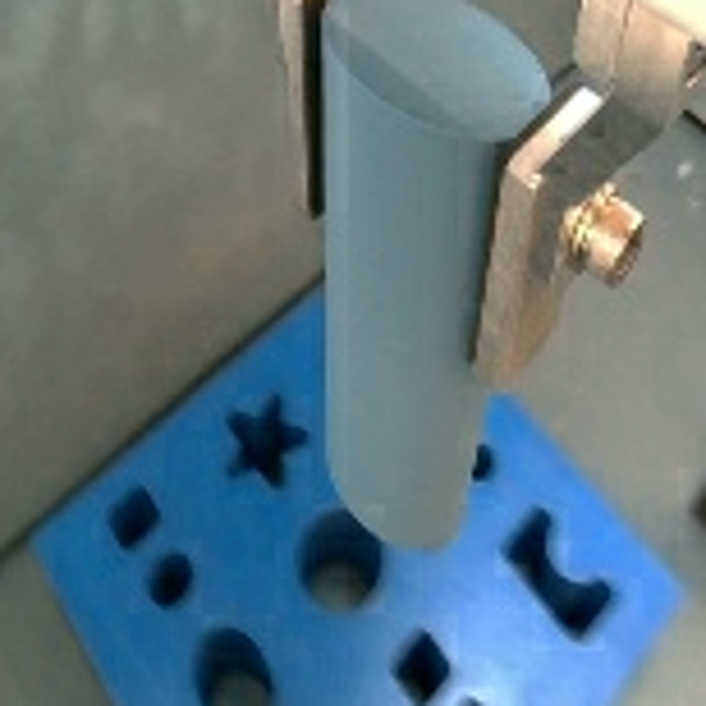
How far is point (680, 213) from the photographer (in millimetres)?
536

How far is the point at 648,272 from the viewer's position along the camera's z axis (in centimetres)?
50.7

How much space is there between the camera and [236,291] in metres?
0.46

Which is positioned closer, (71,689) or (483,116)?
(483,116)

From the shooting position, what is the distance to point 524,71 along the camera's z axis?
13.0 cm

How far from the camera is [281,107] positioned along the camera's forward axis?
47.4cm

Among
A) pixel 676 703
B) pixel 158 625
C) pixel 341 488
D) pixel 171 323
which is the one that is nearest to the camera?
pixel 341 488

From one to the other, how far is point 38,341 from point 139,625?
14.3cm

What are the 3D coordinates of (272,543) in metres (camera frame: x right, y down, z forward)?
(-0.039, 0.071, 0.353)

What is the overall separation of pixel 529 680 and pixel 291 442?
15.7 centimetres

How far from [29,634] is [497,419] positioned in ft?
0.87

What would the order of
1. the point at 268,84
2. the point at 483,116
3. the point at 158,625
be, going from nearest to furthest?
1. the point at 483,116
2. the point at 158,625
3. the point at 268,84

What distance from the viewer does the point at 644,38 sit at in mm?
104

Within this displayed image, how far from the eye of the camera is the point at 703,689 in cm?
36.9

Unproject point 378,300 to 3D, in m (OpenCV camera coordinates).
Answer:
(0.005, -0.008, 0.145)

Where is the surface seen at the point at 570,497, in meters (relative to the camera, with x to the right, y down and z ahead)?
(0.112, 0.056, 0.365)

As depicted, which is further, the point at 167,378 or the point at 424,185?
the point at 167,378

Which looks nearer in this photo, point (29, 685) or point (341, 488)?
point (341, 488)

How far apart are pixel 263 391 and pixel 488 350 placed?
265mm

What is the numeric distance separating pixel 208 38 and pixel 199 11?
0.01 m

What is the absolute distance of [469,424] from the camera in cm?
16.6

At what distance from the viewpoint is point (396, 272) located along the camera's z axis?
13.9 cm

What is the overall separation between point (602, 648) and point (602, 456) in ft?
0.41
